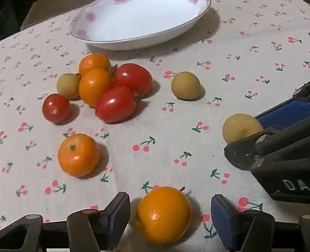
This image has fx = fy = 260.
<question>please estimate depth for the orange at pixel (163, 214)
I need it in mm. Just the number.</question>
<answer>135</answer>
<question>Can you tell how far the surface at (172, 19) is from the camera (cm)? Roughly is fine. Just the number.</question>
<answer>33</answer>
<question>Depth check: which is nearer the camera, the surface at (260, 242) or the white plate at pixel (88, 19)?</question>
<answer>surface at (260, 242)</answer>
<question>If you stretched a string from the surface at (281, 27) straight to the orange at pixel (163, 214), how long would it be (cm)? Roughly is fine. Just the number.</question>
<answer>29</answer>
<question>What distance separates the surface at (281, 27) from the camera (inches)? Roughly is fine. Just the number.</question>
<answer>12</answer>
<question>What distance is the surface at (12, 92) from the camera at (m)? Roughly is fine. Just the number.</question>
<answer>0.29</answer>
